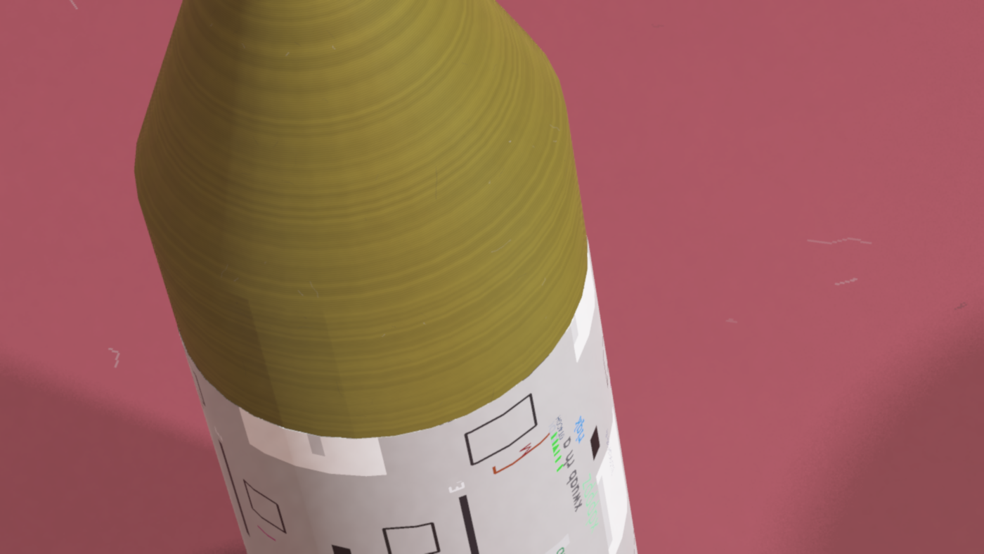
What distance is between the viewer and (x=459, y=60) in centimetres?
56.6

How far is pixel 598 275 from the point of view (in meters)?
0.813

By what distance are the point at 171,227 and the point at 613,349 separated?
23.2cm

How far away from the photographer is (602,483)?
651 millimetres

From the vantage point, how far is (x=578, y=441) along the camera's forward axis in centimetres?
63.2

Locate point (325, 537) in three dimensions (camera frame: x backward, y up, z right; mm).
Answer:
(-628, -48, -30)

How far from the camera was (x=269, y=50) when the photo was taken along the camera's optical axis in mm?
553

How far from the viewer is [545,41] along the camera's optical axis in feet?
2.834

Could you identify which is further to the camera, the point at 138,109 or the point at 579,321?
the point at 138,109

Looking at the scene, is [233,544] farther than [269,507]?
Yes

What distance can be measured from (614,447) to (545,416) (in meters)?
0.044

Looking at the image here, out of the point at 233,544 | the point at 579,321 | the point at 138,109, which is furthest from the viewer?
the point at 138,109

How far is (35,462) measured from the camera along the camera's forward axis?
798 millimetres

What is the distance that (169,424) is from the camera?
80.1cm

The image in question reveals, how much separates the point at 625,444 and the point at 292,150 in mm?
236

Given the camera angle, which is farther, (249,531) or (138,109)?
(138,109)

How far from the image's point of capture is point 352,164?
0.561 m

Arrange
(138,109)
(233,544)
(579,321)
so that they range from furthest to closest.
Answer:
(138,109), (233,544), (579,321)

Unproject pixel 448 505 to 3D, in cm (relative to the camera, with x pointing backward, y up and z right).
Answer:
(-61.8, -4.1, -0.8)

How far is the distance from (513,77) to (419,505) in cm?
8.5

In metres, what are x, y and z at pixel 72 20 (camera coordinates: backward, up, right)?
(-0.889, 0.066, -0.108)

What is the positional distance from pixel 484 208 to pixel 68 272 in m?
0.280

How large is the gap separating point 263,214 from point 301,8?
38mm
